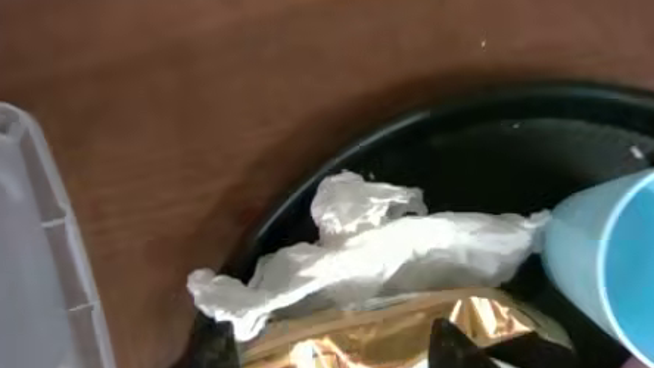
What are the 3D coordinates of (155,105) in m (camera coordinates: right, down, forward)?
(-0.096, -0.044, 0.269)

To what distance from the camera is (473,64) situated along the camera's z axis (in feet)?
0.84

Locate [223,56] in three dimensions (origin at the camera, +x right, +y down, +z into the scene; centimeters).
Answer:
(-5.8, -7.1, 26.7)

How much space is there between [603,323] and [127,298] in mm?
229

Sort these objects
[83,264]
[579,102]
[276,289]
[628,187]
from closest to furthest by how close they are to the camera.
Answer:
[628,187] < [276,289] < [579,102] < [83,264]

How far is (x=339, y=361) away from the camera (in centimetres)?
18.9

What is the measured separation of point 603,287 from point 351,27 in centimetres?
17.9

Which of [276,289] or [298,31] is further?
[298,31]

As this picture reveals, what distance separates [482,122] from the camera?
245mm

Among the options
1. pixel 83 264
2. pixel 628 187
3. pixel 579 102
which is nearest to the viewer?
pixel 628 187

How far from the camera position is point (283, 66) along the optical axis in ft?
0.87

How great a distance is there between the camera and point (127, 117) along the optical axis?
0.27 m

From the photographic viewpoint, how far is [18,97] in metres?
0.28

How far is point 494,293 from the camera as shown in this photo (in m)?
0.20

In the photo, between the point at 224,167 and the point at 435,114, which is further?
the point at 224,167

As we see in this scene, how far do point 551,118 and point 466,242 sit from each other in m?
0.09

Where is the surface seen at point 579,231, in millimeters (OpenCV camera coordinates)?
(93, 18, 174)

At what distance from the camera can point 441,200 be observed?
24.9cm

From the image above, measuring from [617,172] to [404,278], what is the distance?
0.425 ft

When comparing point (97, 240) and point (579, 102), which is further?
point (97, 240)

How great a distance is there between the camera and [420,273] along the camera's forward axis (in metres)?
0.21

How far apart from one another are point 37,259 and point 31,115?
8.2cm

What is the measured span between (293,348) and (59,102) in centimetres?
19.6
